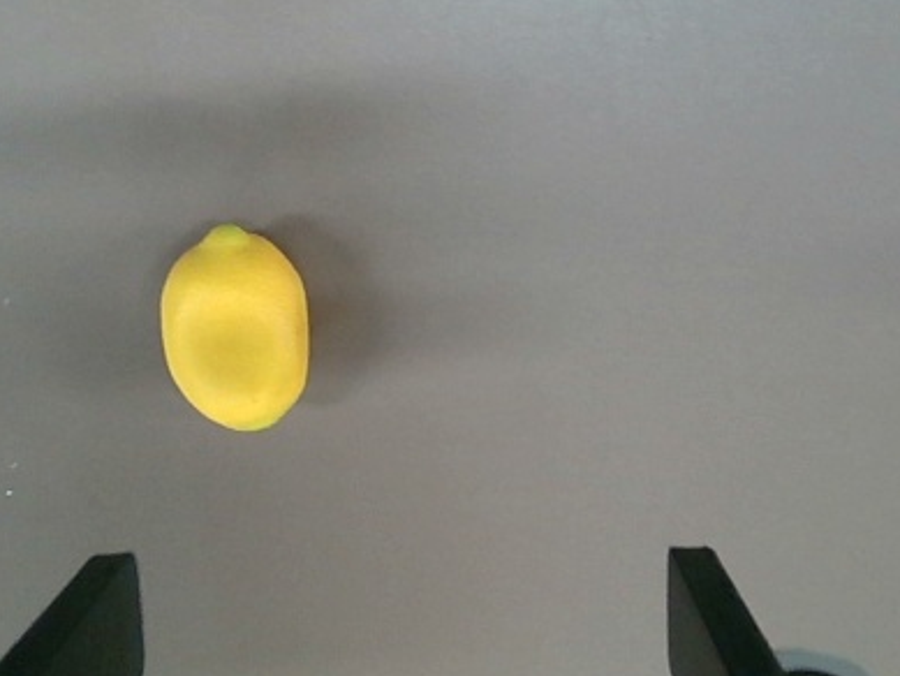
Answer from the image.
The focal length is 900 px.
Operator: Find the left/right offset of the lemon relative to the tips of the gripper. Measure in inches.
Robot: Roughly 3.1 inches left for the lemon.
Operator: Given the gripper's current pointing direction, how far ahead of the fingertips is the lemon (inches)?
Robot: I'd say 7.9 inches.
